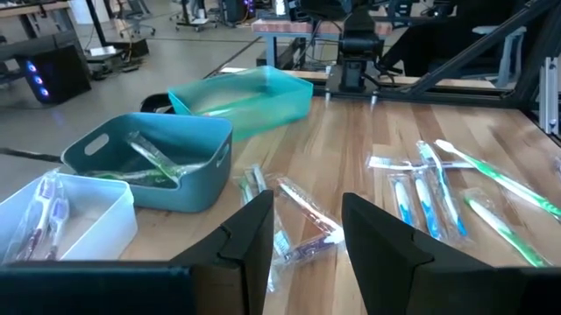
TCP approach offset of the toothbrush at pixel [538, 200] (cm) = 23.8
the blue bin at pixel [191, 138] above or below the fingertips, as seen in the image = above
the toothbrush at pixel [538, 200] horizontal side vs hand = right
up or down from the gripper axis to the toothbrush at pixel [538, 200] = down
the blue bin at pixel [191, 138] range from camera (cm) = 45.9
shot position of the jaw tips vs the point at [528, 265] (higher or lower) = higher
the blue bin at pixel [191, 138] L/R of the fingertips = left
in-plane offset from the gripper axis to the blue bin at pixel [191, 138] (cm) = 15.8 left and 6.9 down
